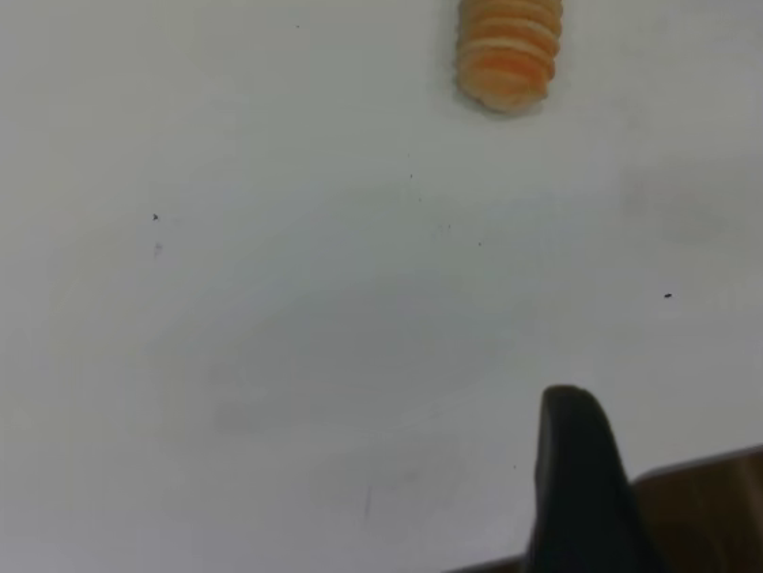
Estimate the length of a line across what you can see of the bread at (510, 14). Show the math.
Actual span ≈ 6.2 cm
Edge pixels: (460, 11), (559, 18)
Span in the image = √((559 − 460)² + (18 − 11)²) = 99 px
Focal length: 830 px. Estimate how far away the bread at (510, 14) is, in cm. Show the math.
Distance = focal length × actual span / span in the image = 830 × 6.2 / 99 = 52.0 cm
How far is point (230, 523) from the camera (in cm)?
41.2
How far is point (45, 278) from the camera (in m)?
0.48
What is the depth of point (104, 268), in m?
0.48
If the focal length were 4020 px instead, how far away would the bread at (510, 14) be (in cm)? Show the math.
Distance = focal length × actual span / span in the image = 4020 × 6.2 / 99 = 251.8 cm
